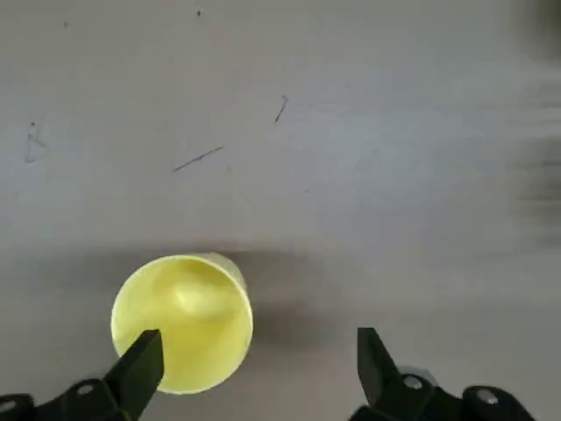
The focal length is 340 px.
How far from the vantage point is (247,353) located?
0.864ft

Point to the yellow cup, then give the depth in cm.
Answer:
[183,319], 24.9 cm

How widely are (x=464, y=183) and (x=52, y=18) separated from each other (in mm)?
341

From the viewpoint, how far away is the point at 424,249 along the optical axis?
0.856 ft

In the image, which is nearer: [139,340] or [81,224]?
[139,340]

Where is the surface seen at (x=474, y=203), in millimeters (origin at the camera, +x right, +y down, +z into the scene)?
(149, -6, 260)

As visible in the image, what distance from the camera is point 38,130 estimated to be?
0.261 metres

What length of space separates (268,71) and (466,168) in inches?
6.68

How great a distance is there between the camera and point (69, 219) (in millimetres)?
262

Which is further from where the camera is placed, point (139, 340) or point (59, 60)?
point (59, 60)

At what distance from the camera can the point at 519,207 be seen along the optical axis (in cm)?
26.0

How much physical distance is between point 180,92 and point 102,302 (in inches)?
6.83

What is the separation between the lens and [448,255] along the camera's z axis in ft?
0.855

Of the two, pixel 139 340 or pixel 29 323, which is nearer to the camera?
pixel 139 340

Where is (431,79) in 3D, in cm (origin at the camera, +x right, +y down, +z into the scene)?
(11.5, -10.2, 25.9)

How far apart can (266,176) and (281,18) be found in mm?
122

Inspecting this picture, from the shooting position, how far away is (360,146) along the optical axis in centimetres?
26.0

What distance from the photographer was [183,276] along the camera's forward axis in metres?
0.258
